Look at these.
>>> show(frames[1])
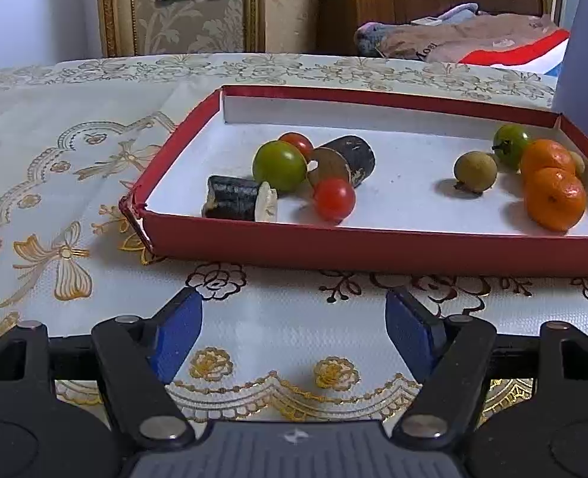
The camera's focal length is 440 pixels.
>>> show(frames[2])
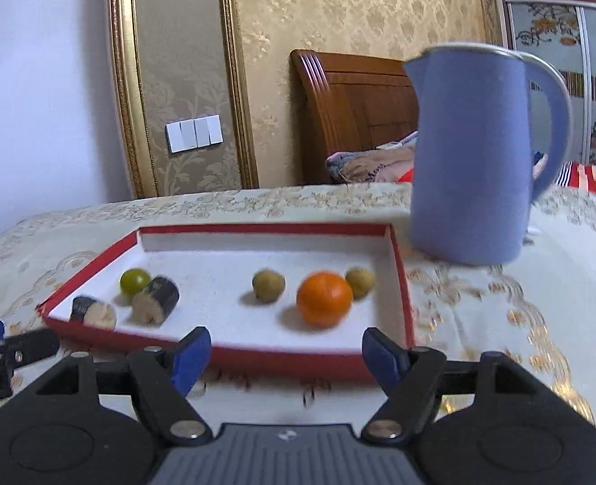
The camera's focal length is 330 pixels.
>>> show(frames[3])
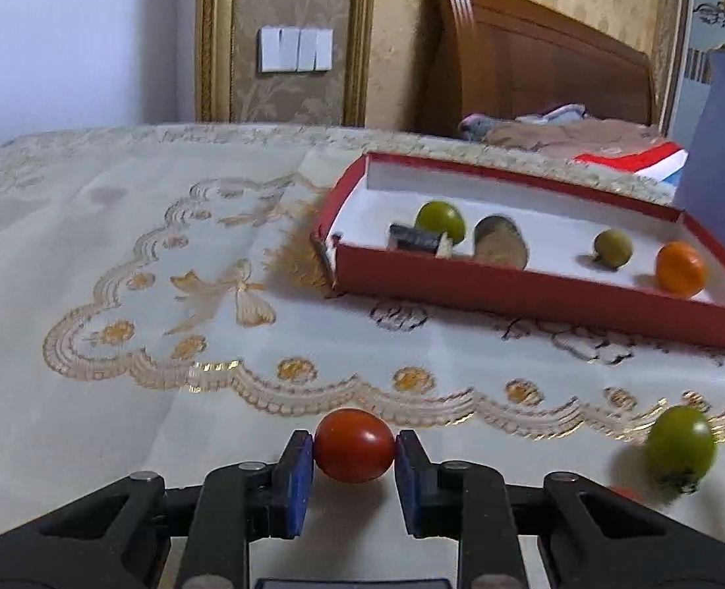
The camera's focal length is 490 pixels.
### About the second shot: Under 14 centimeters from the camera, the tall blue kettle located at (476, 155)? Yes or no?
No.

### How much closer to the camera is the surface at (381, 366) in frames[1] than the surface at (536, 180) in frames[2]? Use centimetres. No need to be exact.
14 centimeters.

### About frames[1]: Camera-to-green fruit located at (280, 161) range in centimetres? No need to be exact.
28 centimeters.

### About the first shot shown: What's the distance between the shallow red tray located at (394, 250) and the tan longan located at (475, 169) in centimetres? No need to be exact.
11 centimeters.

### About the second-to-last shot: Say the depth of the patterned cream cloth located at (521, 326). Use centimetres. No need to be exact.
23 centimeters.

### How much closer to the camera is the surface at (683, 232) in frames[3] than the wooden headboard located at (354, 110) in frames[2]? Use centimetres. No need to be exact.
86 centimeters.

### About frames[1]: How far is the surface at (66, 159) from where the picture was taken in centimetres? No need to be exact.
34 centimeters.

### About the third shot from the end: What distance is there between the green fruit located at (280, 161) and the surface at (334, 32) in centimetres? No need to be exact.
103 centimeters.

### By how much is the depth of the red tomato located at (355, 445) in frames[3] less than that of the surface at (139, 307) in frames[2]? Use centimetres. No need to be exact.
12 centimeters.

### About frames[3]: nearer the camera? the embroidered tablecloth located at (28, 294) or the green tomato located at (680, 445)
The green tomato.

